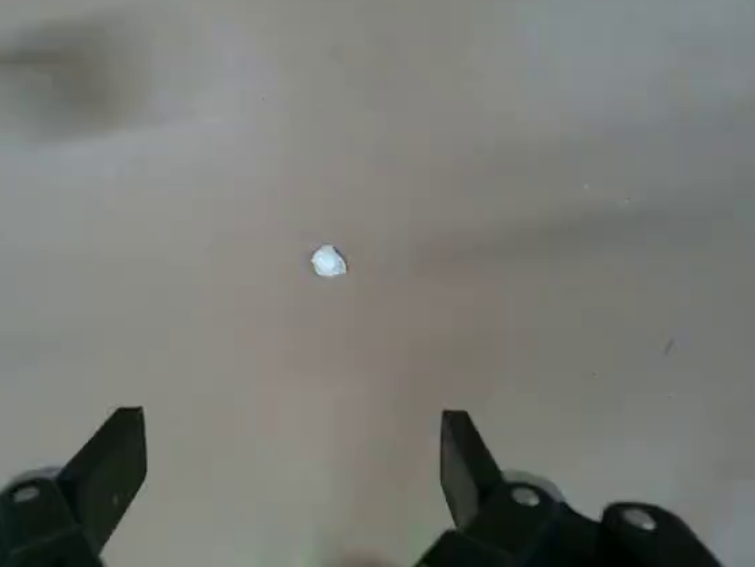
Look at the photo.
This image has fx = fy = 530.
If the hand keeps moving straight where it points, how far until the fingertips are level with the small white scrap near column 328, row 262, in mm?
Approximately 414mm

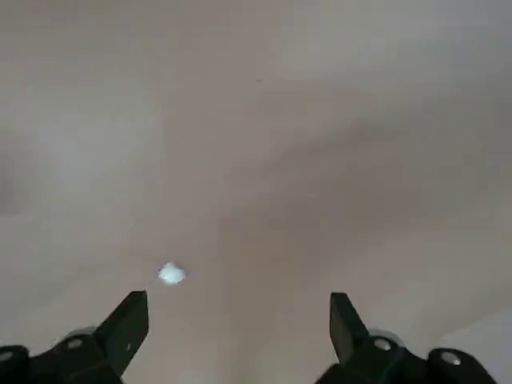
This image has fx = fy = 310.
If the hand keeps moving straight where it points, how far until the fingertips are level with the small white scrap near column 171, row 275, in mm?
Approximately 329mm

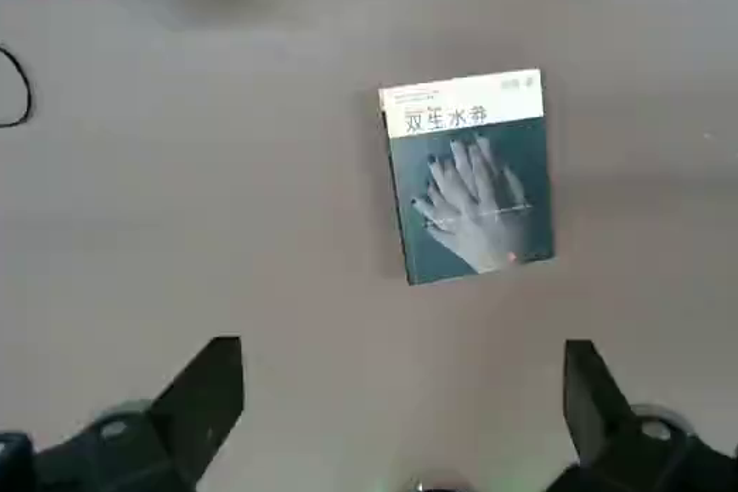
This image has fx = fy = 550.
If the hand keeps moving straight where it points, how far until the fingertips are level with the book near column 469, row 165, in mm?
Approximately 420mm

